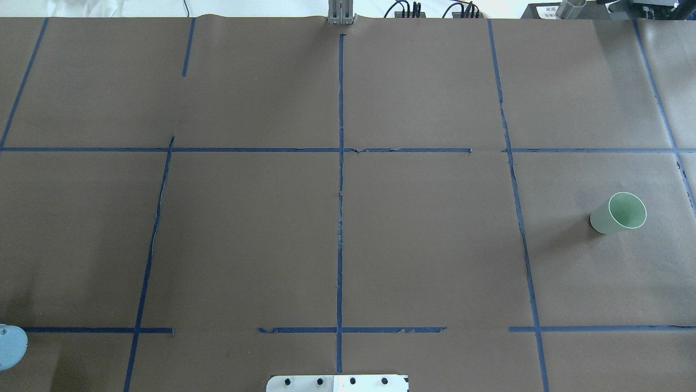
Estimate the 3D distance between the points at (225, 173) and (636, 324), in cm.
92.1
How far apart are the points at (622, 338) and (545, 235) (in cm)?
24.0
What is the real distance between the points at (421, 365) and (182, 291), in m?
0.501
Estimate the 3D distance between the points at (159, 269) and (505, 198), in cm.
76.4
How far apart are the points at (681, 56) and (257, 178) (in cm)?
114.2
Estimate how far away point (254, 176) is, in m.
0.874
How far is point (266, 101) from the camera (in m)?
0.943
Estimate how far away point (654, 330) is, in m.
0.764
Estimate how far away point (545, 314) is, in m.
0.771
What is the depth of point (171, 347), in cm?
74.0
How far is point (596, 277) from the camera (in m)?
0.795
